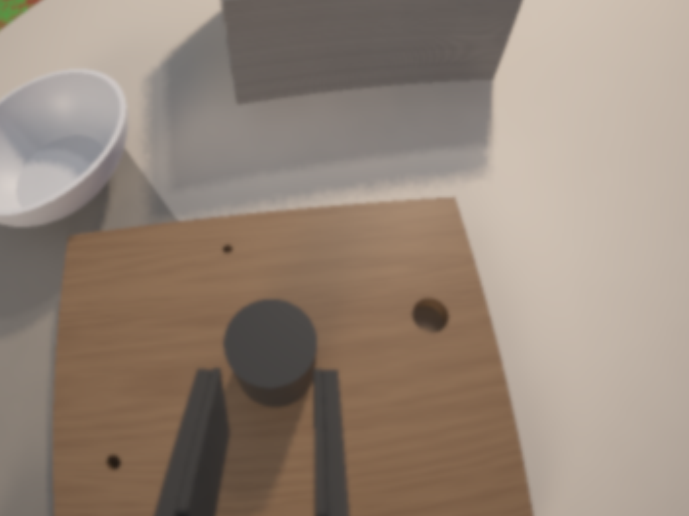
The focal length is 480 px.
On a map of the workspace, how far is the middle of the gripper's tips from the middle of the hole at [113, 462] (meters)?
about 0.08 metres
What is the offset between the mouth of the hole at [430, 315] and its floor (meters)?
about 0.01 metres
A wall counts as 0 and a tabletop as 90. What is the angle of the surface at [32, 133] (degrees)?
about 41°
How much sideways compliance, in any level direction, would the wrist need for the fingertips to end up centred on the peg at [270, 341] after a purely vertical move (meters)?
about 0.03 metres
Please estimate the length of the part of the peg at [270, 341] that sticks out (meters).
about 0.04 metres
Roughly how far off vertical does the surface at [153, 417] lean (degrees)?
about 90°
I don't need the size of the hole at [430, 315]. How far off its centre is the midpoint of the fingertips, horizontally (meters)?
about 0.09 metres
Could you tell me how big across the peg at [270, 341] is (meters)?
about 0.03 metres
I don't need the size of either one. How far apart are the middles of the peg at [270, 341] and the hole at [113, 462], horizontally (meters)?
about 0.08 metres
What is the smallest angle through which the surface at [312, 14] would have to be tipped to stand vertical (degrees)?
about 0°
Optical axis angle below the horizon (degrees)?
about 61°
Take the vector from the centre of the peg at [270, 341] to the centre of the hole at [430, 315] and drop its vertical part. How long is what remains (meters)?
about 0.08 metres
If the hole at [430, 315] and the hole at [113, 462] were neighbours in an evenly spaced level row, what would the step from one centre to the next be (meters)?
about 0.16 metres
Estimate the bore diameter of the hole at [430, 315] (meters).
about 0.02 metres
